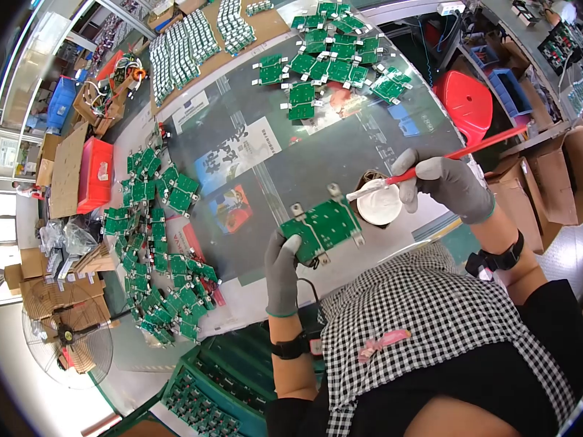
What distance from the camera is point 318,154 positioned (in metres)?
0.568

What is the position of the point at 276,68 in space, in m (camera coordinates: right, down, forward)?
(-0.051, -0.441, 0.554)

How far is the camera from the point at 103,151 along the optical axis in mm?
780

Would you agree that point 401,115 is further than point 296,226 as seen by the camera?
Yes

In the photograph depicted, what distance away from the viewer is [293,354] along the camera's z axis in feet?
1.088

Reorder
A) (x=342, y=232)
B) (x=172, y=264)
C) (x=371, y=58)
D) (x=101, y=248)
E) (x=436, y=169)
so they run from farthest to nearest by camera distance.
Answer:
(x=101, y=248)
(x=172, y=264)
(x=371, y=58)
(x=342, y=232)
(x=436, y=169)

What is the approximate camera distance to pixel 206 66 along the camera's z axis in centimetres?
63.5

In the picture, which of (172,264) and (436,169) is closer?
(436,169)

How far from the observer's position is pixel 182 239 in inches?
27.16

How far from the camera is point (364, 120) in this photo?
0.529 metres

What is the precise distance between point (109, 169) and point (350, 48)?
1.111m

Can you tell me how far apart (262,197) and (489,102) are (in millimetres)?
1134

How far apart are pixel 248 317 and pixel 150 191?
54.1cm

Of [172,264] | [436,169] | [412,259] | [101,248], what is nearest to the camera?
[436,169]

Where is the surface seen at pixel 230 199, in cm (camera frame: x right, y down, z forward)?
(-17.5, -5.3, 63.2)

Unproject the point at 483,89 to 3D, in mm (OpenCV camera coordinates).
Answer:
(925, -620, 641)

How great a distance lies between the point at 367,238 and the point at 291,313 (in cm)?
29.8

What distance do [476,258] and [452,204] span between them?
0.363ft

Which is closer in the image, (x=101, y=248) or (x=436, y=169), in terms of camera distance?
(x=436, y=169)

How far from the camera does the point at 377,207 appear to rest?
1.532ft

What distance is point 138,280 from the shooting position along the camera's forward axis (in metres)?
0.727

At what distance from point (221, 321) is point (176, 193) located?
43.3cm

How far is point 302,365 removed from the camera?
1.077 ft
